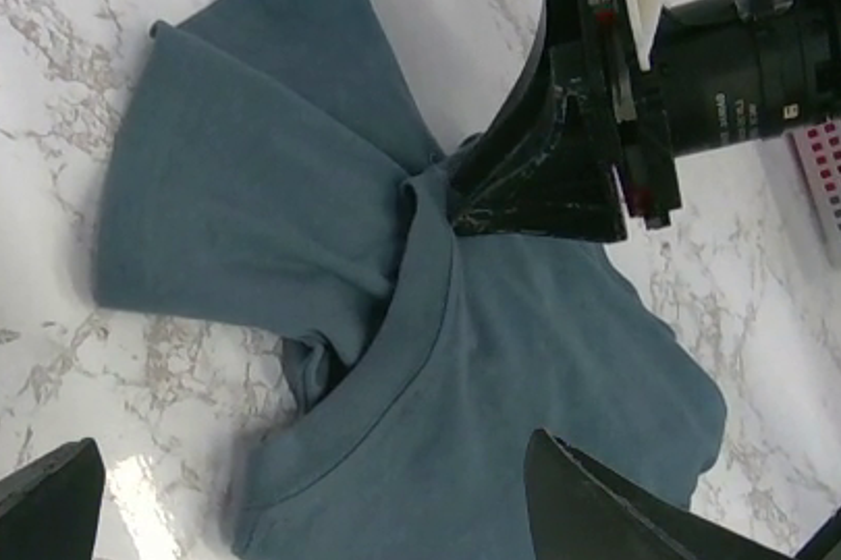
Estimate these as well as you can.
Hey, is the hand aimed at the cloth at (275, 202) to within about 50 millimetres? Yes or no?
No
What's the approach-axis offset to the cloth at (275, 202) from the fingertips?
0.185 metres
